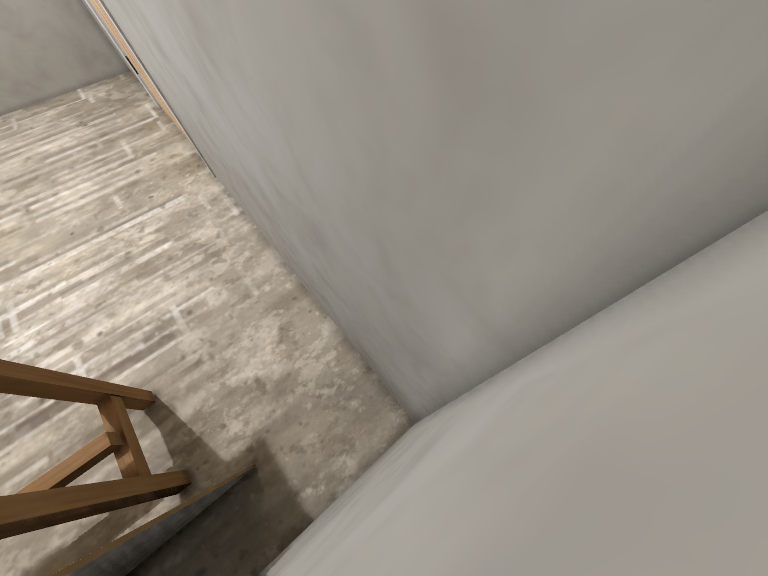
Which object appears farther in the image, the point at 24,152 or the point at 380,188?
the point at 24,152

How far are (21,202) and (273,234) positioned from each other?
5.308 ft

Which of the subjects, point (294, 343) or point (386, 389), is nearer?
point (386, 389)

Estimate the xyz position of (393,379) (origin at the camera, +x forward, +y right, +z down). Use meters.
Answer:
(0.830, 0.027, 0.261)

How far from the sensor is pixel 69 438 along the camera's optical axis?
1.026 m

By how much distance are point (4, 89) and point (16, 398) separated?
210.0 cm

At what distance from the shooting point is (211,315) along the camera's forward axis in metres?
1.239

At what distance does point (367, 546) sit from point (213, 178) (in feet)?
6.280

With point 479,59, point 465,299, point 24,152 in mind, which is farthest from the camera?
point 24,152

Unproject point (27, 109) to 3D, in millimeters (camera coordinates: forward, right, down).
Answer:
(1937, -2369, -1186)

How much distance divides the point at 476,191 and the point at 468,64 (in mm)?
57

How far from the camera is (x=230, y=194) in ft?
5.133

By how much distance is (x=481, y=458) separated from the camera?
0.093 m

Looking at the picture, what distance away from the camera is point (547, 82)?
0.102 metres

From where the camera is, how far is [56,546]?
2.918 feet

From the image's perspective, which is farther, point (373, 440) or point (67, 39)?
point (67, 39)

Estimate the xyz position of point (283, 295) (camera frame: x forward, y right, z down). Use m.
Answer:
(1.281, -0.442, 0.033)

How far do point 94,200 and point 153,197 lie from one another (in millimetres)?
309

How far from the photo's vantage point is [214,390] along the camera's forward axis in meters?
1.097

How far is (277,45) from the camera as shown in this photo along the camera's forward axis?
235mm

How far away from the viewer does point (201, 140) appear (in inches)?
43.94

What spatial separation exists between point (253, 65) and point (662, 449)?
397 mm

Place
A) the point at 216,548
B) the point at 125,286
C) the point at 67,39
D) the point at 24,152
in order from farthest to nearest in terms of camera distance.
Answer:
the point at 67,39
the point at 24,152
the point at 125,286
the point at 216,548
